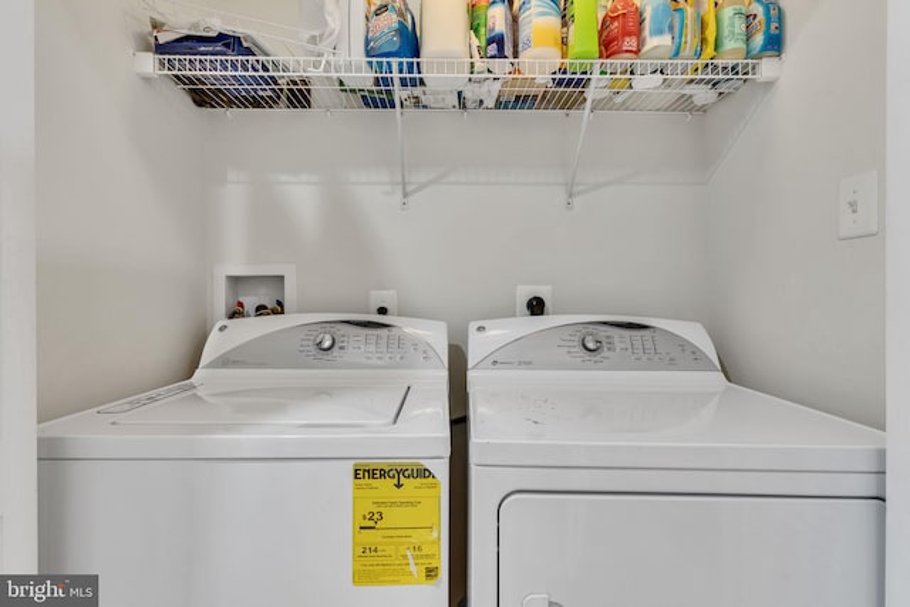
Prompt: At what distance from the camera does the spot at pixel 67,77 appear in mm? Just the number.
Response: 1012

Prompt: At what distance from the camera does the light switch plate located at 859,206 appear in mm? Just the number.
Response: 1003

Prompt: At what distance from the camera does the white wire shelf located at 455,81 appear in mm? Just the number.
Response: 1242

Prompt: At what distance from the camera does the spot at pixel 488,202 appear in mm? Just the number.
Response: 1515

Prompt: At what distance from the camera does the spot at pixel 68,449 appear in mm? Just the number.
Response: 821

